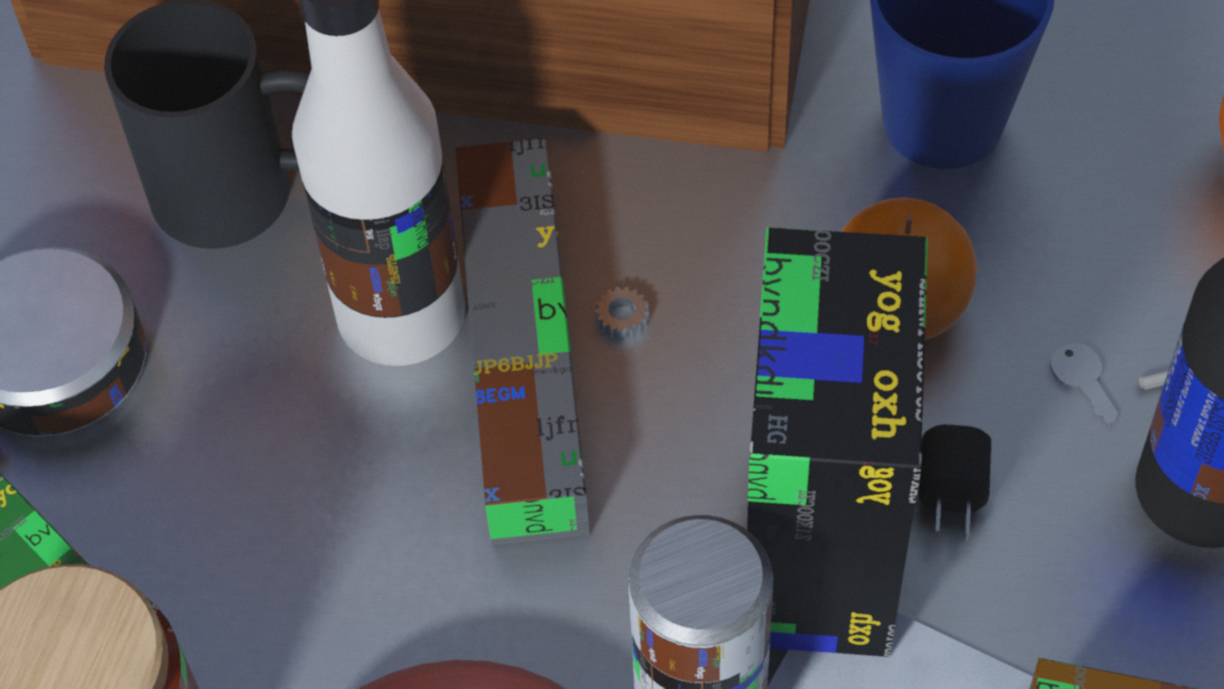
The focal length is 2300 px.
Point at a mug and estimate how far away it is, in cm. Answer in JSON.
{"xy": [214, 146], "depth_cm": 103.0}
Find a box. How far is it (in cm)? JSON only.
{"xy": [520, 344], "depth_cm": 101.2}
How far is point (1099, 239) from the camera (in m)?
1.08
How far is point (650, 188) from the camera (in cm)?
110.3
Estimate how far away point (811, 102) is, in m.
1.13
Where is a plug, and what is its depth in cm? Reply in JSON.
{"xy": [955, 470], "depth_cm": 98.3}
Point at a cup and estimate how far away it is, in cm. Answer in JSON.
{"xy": [952, 92], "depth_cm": 104.0}
